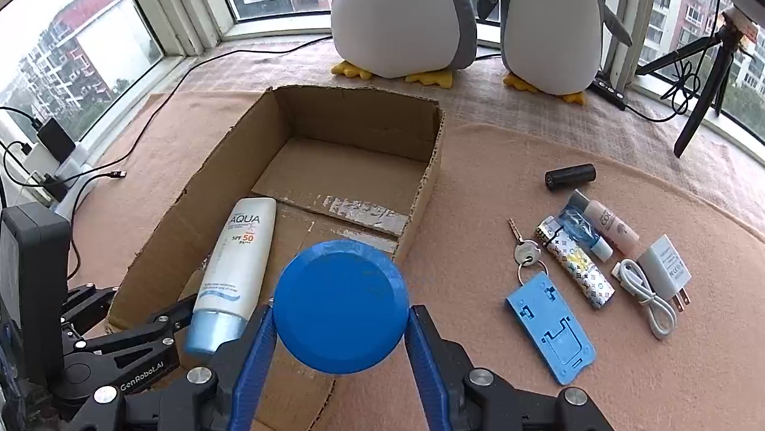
- Tell me the width of the blue disc at 342,299 in the real world. Measure in inches. Number only.
= 1.8
- Find the distance between the key at 529,251 and the camera. Measure in inches. Number only.
= 8.5
